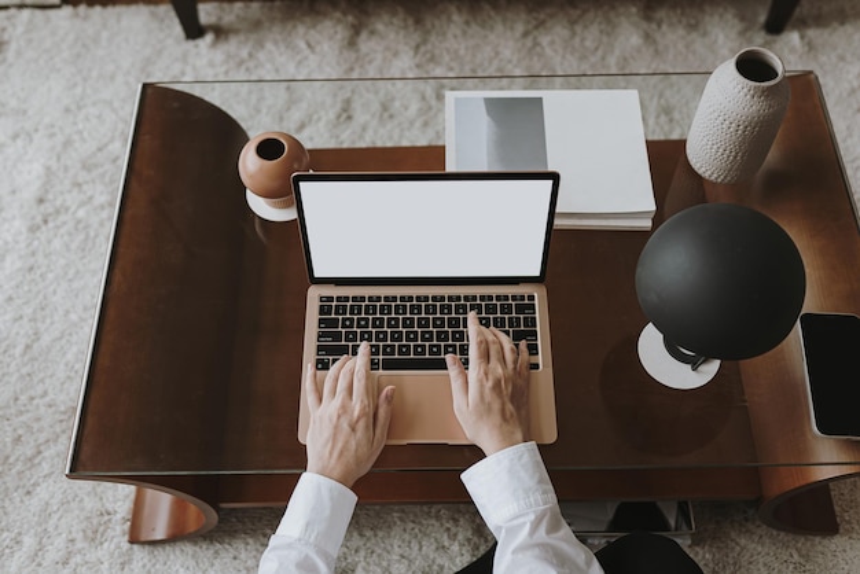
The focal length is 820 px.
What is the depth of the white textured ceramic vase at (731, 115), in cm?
106.6
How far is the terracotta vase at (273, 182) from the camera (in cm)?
111.6
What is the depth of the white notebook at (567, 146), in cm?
118.5
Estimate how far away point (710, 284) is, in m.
0.791
